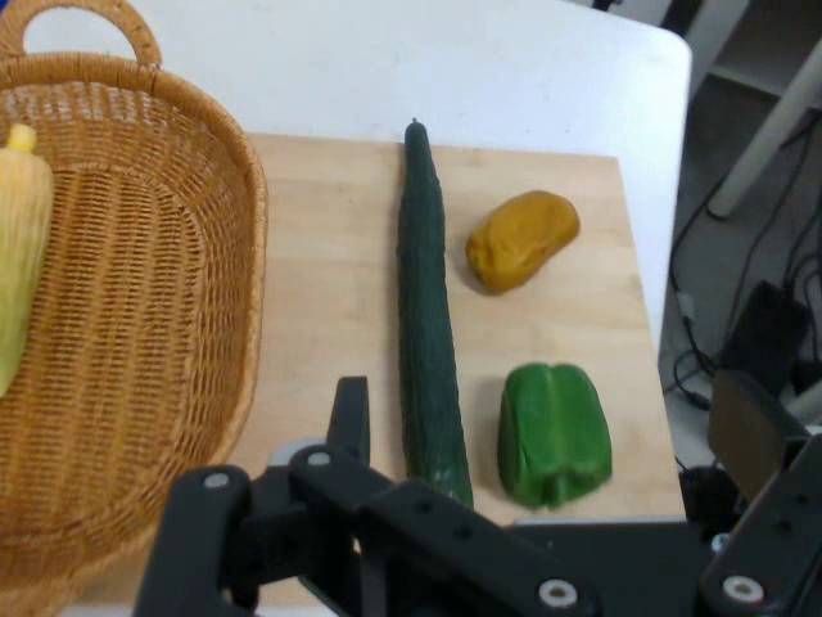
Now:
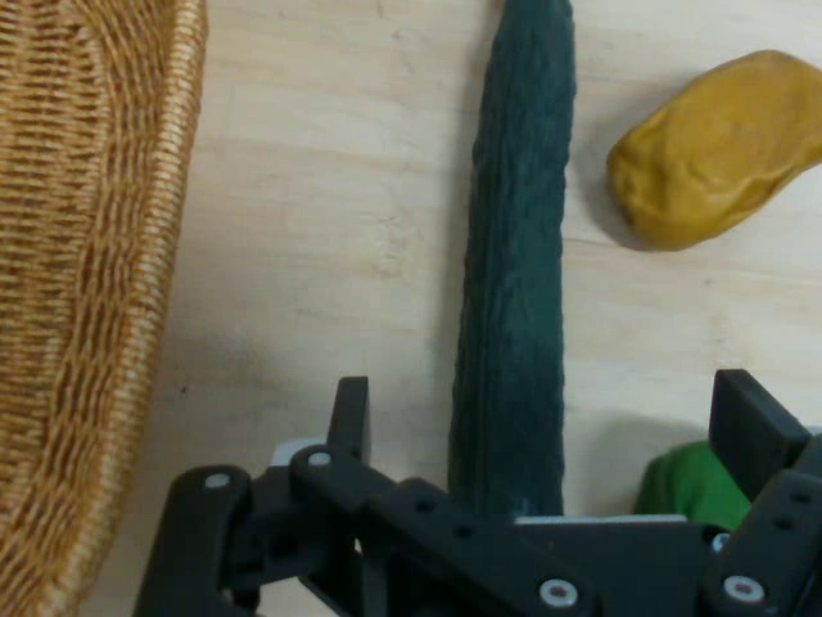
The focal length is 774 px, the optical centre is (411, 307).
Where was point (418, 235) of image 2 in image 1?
[372, 297]
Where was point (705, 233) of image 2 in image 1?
[516, 277]
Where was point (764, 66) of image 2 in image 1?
[533, 196]
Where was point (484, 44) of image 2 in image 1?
[396, 202]
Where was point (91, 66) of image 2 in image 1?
[193, 226]
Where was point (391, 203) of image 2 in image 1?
[355, 282]
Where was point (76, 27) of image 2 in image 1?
[183, 208]
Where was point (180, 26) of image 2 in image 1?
[259, 194]
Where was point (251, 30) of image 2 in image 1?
[272, 204]
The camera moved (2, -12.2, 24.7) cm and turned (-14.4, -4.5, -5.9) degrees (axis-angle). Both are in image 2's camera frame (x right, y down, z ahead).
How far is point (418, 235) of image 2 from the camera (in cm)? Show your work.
In image 1: (372, 297)
Lens distortion: small
With the camera's turn undone = (372, 297) rotated by (14.4, 4.5, 5.9) degrees = (444, 97)
Disparity in y = 97 - 235 = -138 px
Pixels from centre = 97 - 307 = -210 px
Depth = (focal length * move down - pixels from centre * move ahead) / disparity = (774 * (-12.2) - (-210) * 24.7) / (-138) = (-9442.8 - (-5187)) / (-138) = -4255.8 / (-138) = 30.8 cm
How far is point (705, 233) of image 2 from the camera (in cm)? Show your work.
In image 1: (516, 277)
Lens distortion: small
With the camera's turn undone = (516, 277) rotated by (14.4, 4.5, 5.9) degrees = (598, 89)
Disparity in y = 89 - 233 = -144 px
Pixels from centre = 89 - 307 = -218 px
Depth = (focal length * move down - pixels from centre * move ahead) / disparity = (774 * (-12.2) - (-218) * 24.7) / (-144) = (-9442.8 - (-5384.6)) / (-144) = -4058.2 / (-144) = 28.2 cm
